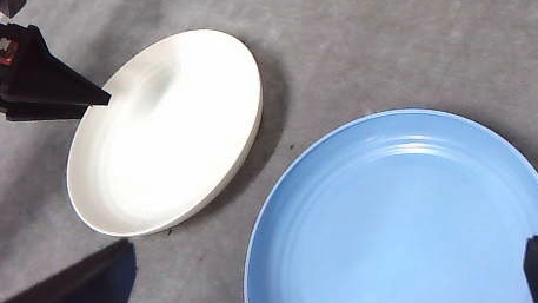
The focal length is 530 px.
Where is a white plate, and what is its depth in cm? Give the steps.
Position in the image: (153, 155)
Edges: (81, 218), (249, 51)
Size in the image = √((249 - 81)² + (218 - 51)²) = 237 px
True size ≈ 19.4 cm
Distance = focal length · true size / size in the image = 530 · 19.4 / 237 = 43.4 cm
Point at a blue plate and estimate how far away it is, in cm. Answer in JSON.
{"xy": [389, 302], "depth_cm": 32.7}
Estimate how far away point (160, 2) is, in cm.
58.9
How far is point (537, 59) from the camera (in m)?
0.37
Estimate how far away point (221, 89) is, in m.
0.47
